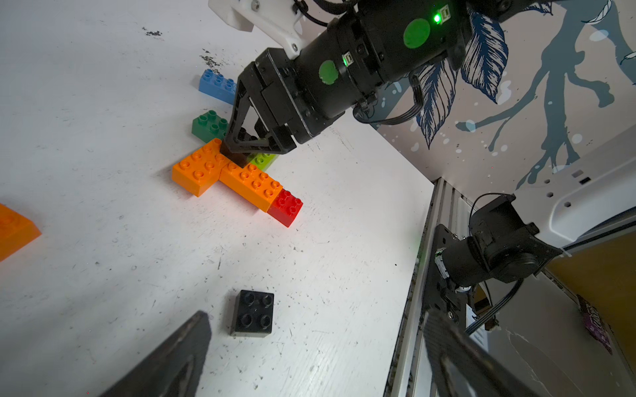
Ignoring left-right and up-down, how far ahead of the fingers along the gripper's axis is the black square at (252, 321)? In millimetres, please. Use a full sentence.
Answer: Along the gripper's pointing direction, the black square at (252, 321) lies ahead of the fingertips by 60 millimetres.
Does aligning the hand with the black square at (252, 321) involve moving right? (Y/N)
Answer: N
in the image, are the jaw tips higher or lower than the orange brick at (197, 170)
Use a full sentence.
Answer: The jaw tips are lower in the image.
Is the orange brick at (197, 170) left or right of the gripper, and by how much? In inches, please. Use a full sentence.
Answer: Lining my fingers up with the orange brick at (197, 170) takes a sideways move of 4.7 inches to the left.
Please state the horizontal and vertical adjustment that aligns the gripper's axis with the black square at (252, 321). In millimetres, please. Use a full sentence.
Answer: Aligning the claw with the black square at (252, 321) in the tool frame takes 53 millimetres to the left and 86 millimetres down.
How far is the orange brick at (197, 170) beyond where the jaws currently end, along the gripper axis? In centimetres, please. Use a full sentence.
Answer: Ignoring sideways offset, the orange brick at (197, 170) is ahead of the fingertips along the gripper's axis by 14.8 centimetres.
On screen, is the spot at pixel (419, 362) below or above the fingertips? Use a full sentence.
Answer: In the frame, the spot at pixel (419, 362) is below the fingertips.
